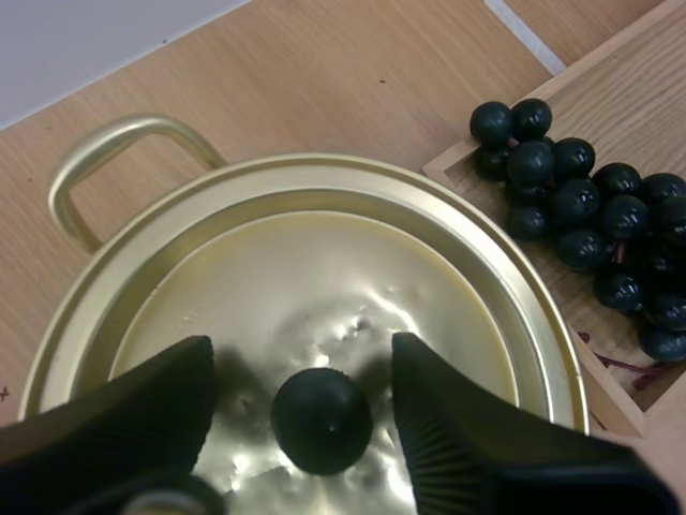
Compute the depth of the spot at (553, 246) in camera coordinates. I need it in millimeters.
193 millimeters
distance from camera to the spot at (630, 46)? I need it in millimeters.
257 millimeters
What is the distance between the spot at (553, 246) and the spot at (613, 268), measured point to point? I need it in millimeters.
30 millimeters
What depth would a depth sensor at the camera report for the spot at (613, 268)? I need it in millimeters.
193 millimeters
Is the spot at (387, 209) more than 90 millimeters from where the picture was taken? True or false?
true
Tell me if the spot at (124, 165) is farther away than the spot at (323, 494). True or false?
true
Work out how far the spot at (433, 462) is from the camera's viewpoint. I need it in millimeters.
80 millimeters
